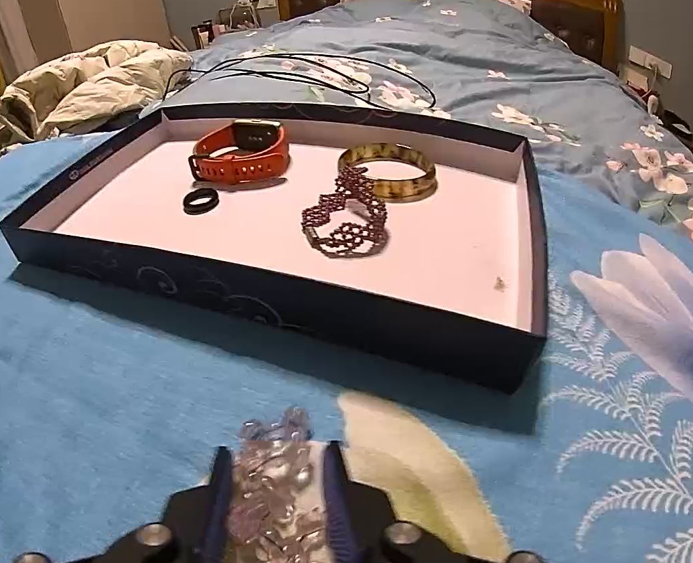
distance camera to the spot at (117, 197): 26 cm
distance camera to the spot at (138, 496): 11 cm
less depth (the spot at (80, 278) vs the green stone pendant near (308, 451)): can't see any green stone pendant
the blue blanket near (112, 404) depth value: 13 cm
